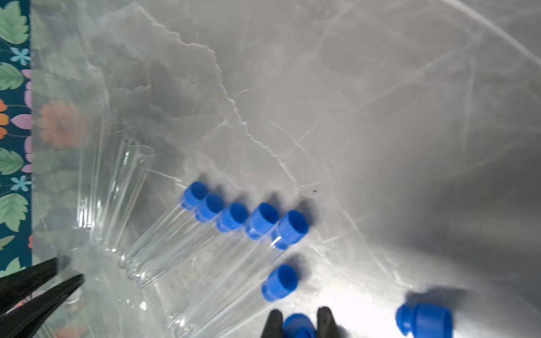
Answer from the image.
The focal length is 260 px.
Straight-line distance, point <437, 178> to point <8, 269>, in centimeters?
I'd say 83.0 cm.

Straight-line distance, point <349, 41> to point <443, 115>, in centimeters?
I'd say 5.8 cm.

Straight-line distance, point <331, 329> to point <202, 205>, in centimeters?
I'd say 13.1 cm.

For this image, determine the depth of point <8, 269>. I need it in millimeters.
About 613 mm.

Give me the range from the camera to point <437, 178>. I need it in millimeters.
Maybe 107 mm.

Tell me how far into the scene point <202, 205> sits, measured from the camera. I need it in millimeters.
It's roughly 191 mm from the lens.

